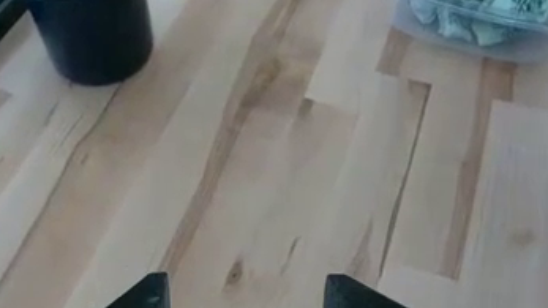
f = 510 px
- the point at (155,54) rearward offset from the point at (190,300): 126 mm.
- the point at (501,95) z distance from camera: 409 mm.
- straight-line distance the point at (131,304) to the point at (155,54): 370 mm.
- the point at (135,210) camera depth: 340 mm.
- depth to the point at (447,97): 407 mm.
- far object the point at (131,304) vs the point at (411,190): The point at (411,190).
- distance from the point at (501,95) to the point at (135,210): 281 mm.
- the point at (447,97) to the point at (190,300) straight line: 244 mm.
